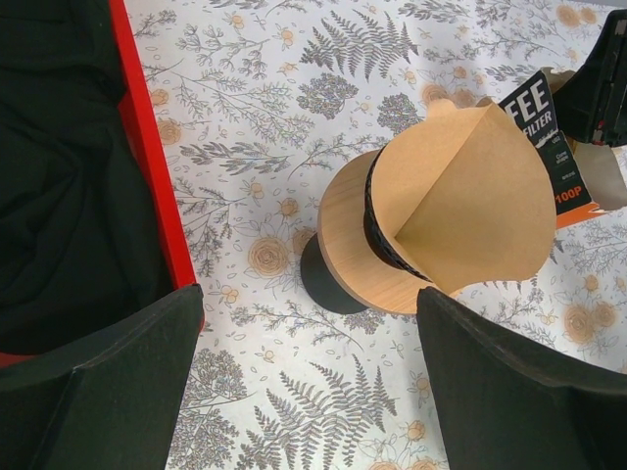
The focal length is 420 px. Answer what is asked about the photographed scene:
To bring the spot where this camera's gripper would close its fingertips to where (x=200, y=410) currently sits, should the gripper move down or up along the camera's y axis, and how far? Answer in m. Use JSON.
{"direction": "down", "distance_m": 0.132}

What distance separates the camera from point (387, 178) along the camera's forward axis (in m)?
0.228

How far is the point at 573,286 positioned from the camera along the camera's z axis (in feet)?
1.611

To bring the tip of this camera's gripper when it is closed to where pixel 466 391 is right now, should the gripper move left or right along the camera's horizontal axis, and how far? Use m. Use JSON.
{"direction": "right", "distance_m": 0.038}

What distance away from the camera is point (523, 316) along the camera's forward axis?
0.464 m

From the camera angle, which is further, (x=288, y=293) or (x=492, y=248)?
(x=288, y=293)

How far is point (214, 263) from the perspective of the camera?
1.304ft

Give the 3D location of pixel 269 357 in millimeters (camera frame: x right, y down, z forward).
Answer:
(-40, 113, 387)

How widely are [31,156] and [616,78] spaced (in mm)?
446

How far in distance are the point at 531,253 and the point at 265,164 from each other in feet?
0.921

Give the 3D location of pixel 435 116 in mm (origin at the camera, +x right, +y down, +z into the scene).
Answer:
(63, -61, 217)

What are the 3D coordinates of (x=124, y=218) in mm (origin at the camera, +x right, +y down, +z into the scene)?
(-151, -13, 337)

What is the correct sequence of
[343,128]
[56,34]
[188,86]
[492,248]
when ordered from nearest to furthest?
[492,248], [56,34], [188,86], [343,128]

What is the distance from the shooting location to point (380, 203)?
226mm

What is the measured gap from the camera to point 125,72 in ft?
1.126

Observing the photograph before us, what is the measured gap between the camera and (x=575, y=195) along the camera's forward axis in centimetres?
35.9

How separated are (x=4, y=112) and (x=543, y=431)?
42.4cm

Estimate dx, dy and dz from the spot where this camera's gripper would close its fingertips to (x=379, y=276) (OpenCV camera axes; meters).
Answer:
(0.045, 0.007, 0.130)

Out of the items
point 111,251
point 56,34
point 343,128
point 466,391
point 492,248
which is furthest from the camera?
point 343,128

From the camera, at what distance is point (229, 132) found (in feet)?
1.433

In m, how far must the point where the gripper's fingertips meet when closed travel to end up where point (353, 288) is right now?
0.127

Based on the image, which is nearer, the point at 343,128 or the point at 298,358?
the point at 298,358

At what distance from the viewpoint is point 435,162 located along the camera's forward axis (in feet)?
0.822

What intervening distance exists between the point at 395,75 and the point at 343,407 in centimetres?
37.9

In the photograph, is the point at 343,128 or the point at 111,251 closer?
the point at 111,251

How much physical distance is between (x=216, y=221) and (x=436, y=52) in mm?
356

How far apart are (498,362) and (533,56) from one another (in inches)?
24.45
